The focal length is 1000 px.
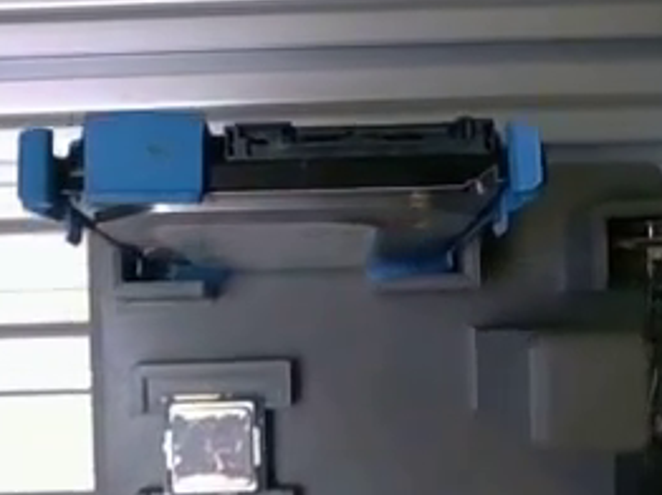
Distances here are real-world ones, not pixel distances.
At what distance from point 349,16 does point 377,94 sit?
1.24 inches

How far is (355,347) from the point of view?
1.204 feet

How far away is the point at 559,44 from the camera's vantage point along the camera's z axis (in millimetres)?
387

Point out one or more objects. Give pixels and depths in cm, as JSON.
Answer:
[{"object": "small square processor chip", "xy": [213, 443], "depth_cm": 35.3}, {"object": "silver hard drive", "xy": [266, 175], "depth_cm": 22.5}, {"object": "grey holder", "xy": [370, 354], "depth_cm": 36.7}]

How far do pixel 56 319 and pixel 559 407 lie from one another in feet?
0.69

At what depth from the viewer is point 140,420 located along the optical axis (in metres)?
0.36

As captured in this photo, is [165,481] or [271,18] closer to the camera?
[165,481]

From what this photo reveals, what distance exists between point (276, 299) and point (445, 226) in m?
0.12

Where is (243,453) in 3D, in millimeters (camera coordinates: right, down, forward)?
(-31, 74, 353)

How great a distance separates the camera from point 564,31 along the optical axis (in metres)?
0.39

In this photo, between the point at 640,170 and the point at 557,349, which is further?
the point at 640,170

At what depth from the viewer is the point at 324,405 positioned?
0.36m

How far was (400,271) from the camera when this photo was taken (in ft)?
1.14

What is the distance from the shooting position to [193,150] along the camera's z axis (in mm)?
220

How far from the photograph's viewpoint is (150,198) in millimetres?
219

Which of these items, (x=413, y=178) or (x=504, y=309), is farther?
(x=504, y=309)

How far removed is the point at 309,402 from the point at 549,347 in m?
0.15

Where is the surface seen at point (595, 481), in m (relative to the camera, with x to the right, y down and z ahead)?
(0.098, 0.087, 0.365)
